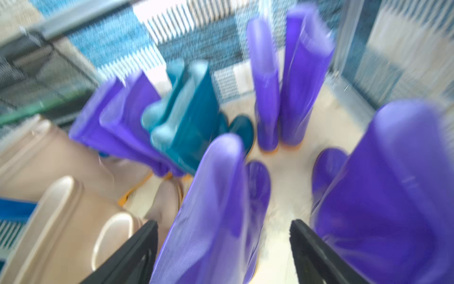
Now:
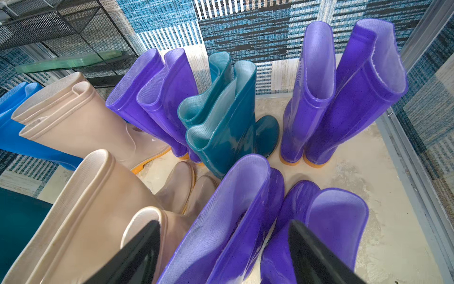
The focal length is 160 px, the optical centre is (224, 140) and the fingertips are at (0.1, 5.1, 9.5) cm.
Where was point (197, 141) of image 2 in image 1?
[163, 142]
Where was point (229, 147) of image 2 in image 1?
[198, 143]
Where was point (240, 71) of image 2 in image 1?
[194, 69]
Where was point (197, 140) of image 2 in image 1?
[162, 141]
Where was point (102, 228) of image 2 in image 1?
[77, 259]
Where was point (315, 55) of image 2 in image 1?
[260, 45]
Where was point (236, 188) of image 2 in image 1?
[215, 174]
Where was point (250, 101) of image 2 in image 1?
[211, 96]
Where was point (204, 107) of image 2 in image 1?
[166, 109]
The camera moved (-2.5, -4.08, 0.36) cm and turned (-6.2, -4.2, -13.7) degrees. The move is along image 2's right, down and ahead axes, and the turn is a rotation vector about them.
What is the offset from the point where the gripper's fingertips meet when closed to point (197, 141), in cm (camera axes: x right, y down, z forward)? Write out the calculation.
Same point in image 1: (163, 142)
Lens distortion: small
With the camera's turn undone = (163, 142) rotated by (6.2, 4.2, 13.7) degrees = (179, 112)
Parallax in y = 112 - 141 = -29 px
Pixels from centre = 112 - 140 = -28 px
Depth = (focal length · move down - pixels from centre · move ahead) / parallax = (160 · (-4.08) - (-28) · 0.36) / (-29) = (-652.8 - (-10.08)) / (-29) = -642.72 / (-29) = 22.2 cm
Right of the camera = (x - centre x) · depth / focal length = (197 - 224) · 22.2 / 160 = -3.7 cm
Down from the camera = (y - centre y) · depth / focal length = (141 - 140) · 22.2 / 160 = 0.1 cm
From the fingertips = (right, down, depth) - fingertips = (-3.7, 0.1, 22.2) - (0.1, 5.1, 9.5) = (-3.8, -5.0, 12.7) cm
Is that point where the fingertips would close? no
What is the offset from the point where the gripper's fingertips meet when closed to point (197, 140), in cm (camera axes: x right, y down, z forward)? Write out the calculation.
Same point in image 1: (162, 141)
Lens distortion: small
With the camera's turn undone = (162, 141) rotated by (6.2, 4.2, 13.7) degrees = (178, 111)
Parallax in y = 111 - 140 = -29 px
Pixels from centre = 111 - 140 = -29 px
Depth = (focal length · move down - pixels from centre · move ahead) / parallax = (160 · (-4.08) - (-29) · 0.36) / (-29) = (-652.8 - (-10.44)) / (-29) = -642.36 / (-29) = 22.2 cm
Right of the camera = (x - centre x) · depth / focal length = (197 - 224) · 22.2 / 160 = -3.7 cm
Down from the camera = (y - centre y) · depth / focal length = (140 - 140) · 22.2 / 160 = 0.0 cm
From the fingertips = (right, down, depth) - fingertips = (-3.7, 0.0, 22.2) - (0.1, 5.1, 9.5) = (-3.8, -5.1, 12.7) cm
Is that point where the fingertips would close? no
